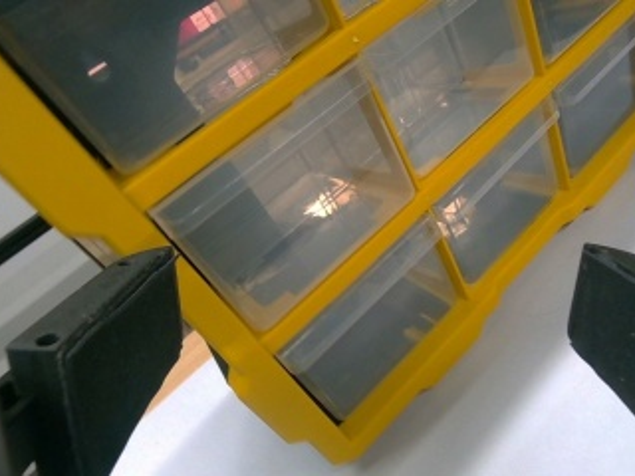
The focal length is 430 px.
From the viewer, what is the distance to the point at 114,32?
15.4cm

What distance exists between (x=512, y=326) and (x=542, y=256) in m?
0.065

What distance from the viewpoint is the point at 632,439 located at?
206 millimetres

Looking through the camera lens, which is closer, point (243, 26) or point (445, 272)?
point (243, 26)

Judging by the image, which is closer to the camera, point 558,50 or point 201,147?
point 201,147

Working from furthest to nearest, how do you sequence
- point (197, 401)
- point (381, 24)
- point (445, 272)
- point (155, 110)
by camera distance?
point (197, 401), point (445, 272), point (381, 24), point (155, 110)

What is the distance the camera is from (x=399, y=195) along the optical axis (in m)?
0.234

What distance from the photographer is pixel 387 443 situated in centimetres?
26.6

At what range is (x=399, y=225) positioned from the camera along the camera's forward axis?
23.8cm

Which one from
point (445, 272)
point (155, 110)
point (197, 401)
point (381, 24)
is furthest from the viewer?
point (197, 401)

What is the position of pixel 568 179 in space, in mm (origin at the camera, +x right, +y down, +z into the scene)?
(185, -43, 311)

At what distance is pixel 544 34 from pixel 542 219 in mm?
125

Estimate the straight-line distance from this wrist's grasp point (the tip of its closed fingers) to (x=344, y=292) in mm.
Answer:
116

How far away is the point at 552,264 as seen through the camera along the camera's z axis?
0.305 meters

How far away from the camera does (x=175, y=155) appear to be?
0.168m

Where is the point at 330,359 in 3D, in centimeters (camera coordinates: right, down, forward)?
(0.7, 7.0, 24.6)

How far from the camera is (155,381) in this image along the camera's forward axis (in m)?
0.083

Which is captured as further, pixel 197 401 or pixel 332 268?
pixel 197 401

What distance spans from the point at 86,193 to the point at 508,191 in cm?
25.7

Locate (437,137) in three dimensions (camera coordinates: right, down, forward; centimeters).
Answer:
(6.9, -5.8, 24.7)

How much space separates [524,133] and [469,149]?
46 millimetres

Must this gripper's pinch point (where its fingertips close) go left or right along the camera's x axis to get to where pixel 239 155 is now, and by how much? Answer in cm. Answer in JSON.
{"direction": "left", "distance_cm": 4.6}

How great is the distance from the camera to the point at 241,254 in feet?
0.647

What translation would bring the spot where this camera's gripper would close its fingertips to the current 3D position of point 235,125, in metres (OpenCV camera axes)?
(-0.047, -0.053, 0.065)

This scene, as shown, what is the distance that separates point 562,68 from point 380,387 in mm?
238

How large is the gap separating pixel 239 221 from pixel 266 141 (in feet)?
0.122

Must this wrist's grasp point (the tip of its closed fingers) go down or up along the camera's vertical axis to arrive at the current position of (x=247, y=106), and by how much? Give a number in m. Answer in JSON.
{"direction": "up", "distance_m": 0.061}
